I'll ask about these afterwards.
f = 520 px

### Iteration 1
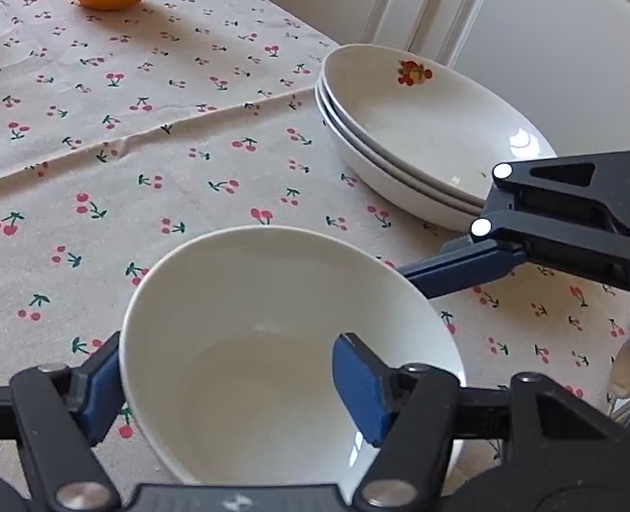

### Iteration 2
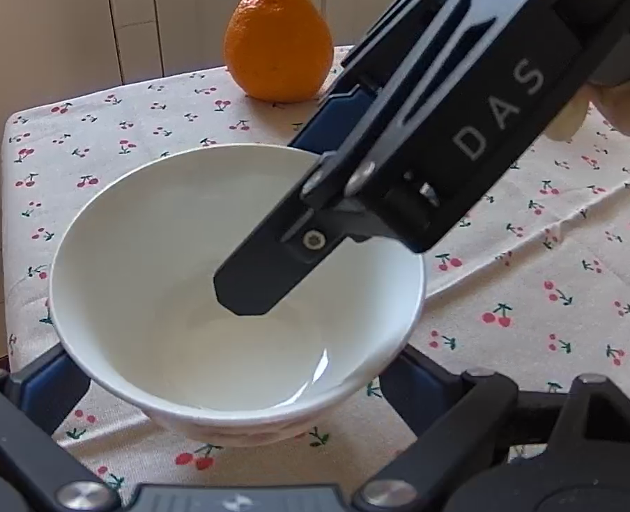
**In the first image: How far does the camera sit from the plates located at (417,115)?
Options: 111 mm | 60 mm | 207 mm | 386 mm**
386 mm


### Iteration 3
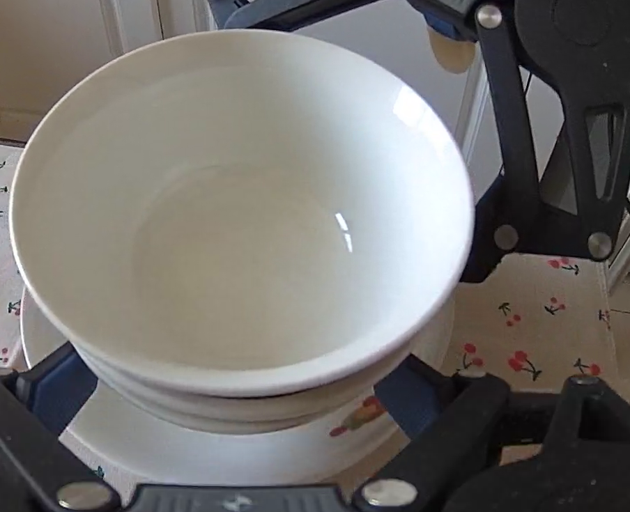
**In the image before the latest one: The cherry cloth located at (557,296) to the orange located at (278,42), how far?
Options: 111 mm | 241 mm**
241 mm

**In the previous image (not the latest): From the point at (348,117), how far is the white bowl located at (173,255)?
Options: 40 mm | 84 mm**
84 mm

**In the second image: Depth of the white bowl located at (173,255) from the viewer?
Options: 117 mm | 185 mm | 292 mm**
185 mm

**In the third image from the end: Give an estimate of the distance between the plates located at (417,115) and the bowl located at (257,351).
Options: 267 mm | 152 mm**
267 mm

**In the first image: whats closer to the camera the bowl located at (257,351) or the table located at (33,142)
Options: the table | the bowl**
the bowl

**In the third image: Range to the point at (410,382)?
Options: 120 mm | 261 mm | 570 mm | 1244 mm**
120 mm

